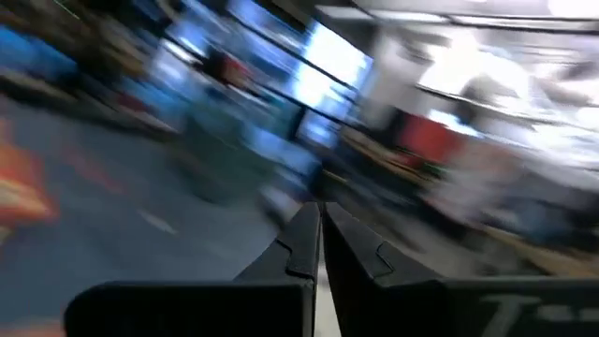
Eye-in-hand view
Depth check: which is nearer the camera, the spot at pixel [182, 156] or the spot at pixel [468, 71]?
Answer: the spot at pixel [182, 156]
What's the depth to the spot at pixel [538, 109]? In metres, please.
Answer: around 3.72 meters
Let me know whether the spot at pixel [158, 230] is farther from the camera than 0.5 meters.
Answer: no
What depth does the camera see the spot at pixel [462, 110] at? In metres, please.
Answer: around 3.90 meters
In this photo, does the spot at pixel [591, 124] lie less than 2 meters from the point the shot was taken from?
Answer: no
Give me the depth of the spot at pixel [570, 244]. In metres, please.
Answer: around 2.39 meters
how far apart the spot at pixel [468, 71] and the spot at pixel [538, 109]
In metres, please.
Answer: around 0.95 meters
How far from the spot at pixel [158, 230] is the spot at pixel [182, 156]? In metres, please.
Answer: around 0.25 meters
